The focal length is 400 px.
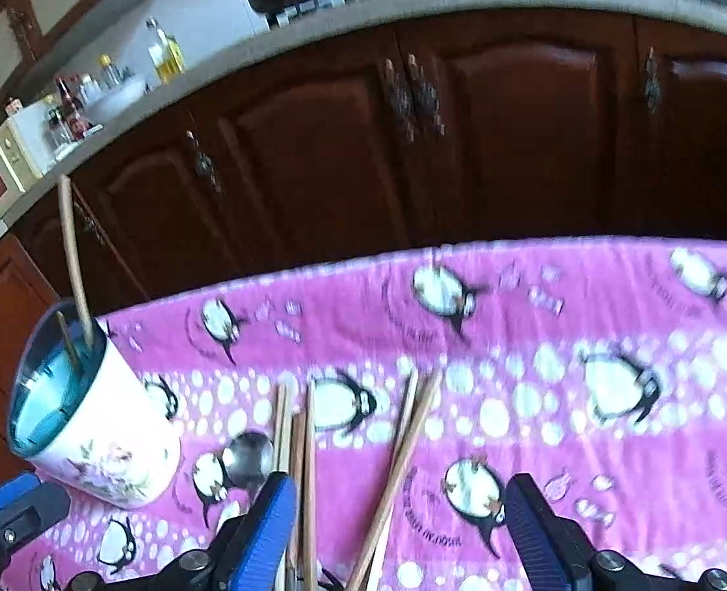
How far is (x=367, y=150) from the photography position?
70.1cm

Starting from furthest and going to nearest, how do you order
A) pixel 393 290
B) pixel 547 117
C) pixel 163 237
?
pixel 163 237 → pixel 547 117 → pixel 393 290

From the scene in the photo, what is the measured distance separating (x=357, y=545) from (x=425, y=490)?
0.05 metres

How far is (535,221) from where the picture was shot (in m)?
0.73

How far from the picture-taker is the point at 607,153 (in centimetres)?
60.3

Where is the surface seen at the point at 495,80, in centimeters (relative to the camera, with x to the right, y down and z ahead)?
(20.5, -36.9, 57.4)

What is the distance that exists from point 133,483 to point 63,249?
1010mm

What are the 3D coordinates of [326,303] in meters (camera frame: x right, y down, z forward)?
(-0.028, 0.006, 0.306)

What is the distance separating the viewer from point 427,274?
0.28 m

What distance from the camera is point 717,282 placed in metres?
0.21

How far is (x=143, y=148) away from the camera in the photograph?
72.6 cm

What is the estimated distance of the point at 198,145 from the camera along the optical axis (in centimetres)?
72.0

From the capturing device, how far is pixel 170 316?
1.186ft

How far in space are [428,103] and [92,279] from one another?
0.99 m

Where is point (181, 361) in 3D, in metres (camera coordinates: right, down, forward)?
(-0.174, 0.056, 0.350)

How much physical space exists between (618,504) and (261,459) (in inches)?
9.00

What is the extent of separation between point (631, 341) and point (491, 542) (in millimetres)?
157

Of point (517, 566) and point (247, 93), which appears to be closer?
point (517, 566)

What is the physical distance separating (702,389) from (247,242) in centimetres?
85.0

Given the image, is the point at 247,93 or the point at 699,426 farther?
the point at 247,93

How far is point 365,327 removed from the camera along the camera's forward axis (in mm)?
291

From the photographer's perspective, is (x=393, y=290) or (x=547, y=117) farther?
(x=547, y=117)

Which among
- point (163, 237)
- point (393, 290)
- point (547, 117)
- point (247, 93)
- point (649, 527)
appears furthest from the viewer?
point (163, 237)
